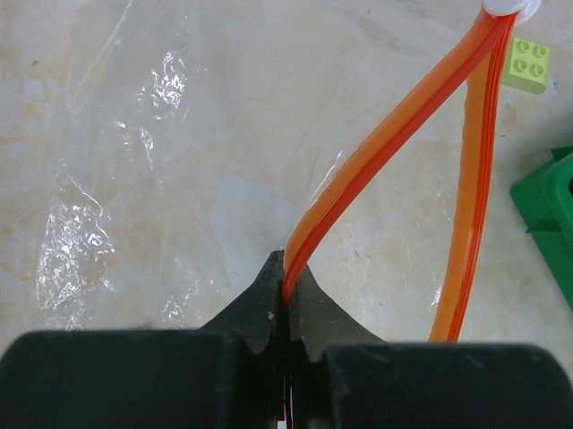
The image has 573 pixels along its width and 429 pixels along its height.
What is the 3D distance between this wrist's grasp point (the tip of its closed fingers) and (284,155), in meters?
0.16

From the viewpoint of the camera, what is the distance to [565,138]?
34.6 cm

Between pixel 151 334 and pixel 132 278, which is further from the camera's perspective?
pixel 132 278

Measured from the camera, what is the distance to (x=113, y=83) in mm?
272

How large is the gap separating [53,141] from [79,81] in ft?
0.15

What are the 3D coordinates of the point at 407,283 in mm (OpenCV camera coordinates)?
(99, 57, 315)

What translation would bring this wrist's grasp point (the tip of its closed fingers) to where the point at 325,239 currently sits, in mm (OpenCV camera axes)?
(30, 1, 153)

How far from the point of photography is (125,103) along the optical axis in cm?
27.4

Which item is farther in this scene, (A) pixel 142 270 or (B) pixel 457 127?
(B) pixel 457 127

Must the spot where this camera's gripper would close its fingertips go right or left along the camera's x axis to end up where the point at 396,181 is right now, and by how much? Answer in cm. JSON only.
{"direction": "right", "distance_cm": 8.9}

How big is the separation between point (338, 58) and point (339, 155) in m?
0.08

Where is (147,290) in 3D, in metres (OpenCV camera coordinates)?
(-0.099, 0.055, 0.275)

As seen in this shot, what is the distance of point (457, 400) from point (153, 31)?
0.31 metres

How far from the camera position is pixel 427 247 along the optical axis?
31.8cm

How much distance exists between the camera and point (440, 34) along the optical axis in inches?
12.71

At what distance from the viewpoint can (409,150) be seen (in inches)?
12.45

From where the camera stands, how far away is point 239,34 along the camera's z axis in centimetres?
29.0

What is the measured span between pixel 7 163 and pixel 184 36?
0.15 meters

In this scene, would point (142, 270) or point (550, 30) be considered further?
point (550, 30)

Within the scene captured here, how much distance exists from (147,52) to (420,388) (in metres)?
0.30

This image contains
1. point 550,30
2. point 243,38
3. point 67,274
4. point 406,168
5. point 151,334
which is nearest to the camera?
point 151,334

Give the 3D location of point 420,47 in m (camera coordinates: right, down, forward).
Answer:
(0.111, -0.138, 0.319)

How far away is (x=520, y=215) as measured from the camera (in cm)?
33.6

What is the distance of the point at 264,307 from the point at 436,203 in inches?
10.42

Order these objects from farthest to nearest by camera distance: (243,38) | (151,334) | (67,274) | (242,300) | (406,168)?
(406,168), (243,38), (67,274), (242,300), (151,334)

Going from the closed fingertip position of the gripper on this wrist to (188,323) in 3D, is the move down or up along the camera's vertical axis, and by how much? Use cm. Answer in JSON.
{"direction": "down", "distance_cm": 6.0}

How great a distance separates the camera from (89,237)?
268mm
